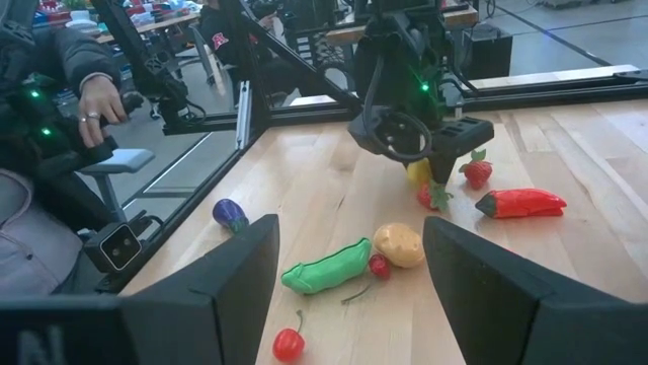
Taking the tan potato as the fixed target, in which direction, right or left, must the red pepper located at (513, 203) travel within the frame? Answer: Left.
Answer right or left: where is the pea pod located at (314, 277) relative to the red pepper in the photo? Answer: Left.
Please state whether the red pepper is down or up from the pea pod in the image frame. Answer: Up.
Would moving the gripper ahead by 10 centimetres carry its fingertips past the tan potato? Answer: Nope.
